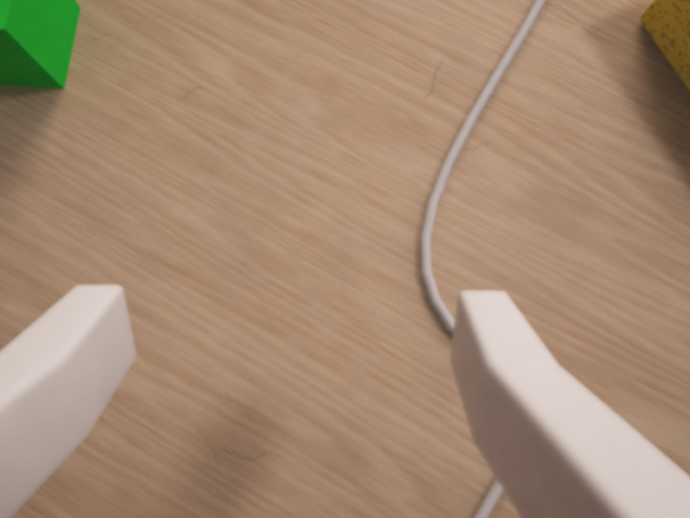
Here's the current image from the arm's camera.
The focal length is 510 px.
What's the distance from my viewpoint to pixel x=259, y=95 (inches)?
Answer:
7.2 in.
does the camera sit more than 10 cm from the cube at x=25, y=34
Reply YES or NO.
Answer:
YES.
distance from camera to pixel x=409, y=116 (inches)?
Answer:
7.2 in.
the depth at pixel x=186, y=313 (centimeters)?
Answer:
16.7 cm.
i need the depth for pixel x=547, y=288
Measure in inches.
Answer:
6.7 in.
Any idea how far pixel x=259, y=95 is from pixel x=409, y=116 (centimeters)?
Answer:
5.5 cm.
